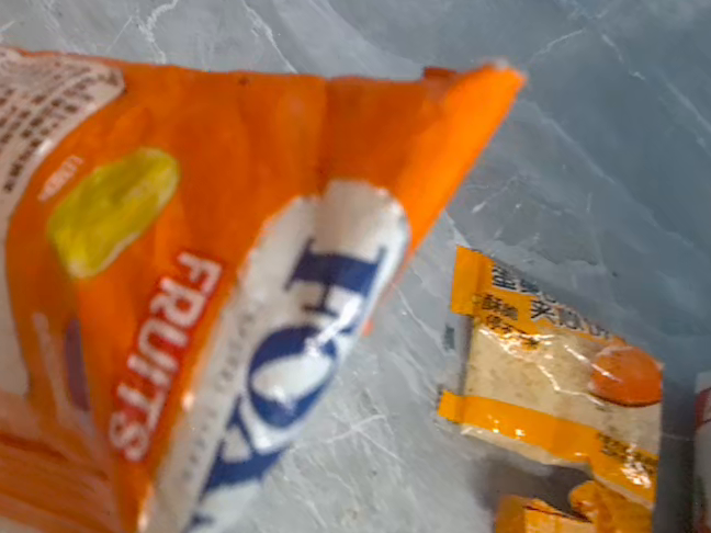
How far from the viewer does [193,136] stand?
0.077m

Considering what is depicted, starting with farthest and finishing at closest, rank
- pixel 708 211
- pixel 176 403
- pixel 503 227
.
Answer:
pixel 708 211
pixel 503 227
pixel 176 403

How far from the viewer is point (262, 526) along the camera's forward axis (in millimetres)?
279

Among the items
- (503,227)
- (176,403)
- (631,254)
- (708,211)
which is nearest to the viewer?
(176,403)

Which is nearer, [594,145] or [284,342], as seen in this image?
[284,342]

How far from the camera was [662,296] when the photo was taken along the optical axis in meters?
0.474

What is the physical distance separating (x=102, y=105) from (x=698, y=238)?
1.582 ft

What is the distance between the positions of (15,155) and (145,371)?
0.031 metres

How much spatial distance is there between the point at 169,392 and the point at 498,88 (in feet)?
0.142

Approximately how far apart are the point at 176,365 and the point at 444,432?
287 mm

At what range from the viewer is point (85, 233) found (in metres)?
0.073

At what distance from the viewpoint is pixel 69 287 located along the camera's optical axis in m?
0.072

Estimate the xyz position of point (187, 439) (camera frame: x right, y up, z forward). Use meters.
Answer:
(-0.016, -0.015, 0.070)

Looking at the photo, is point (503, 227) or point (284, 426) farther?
point (503, 227)

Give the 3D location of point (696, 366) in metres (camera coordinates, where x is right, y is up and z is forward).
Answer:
(0.172, -0.047, 0.479)

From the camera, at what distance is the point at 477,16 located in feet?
1.393

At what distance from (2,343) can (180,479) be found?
0.086ft

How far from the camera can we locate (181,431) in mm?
70

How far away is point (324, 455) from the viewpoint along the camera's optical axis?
0.303m

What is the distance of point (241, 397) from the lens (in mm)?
70

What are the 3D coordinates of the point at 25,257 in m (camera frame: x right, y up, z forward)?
(-0.036, 0.001, 0.075)

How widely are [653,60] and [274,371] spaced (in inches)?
20.11
